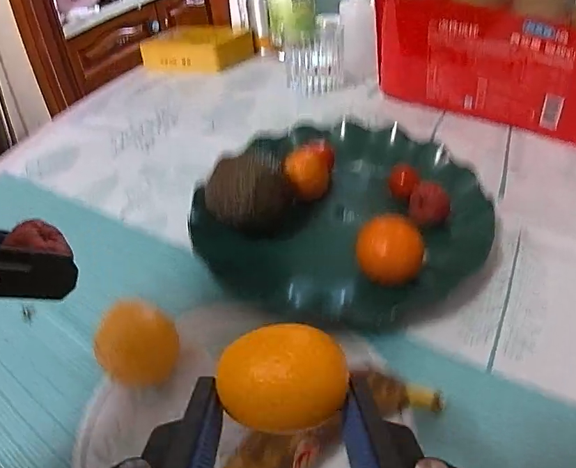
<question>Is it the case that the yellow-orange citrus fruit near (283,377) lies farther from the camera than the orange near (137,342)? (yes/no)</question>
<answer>No.</answer>
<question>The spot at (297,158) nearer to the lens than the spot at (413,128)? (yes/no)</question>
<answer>Yes.</answer>
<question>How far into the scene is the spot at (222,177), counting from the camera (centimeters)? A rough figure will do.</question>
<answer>31 centimetres.</answer>
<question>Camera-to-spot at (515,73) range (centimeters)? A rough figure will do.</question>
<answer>40 centimetres.</answer>
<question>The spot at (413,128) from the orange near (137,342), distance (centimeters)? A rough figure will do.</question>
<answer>37 centimetres.</answer>
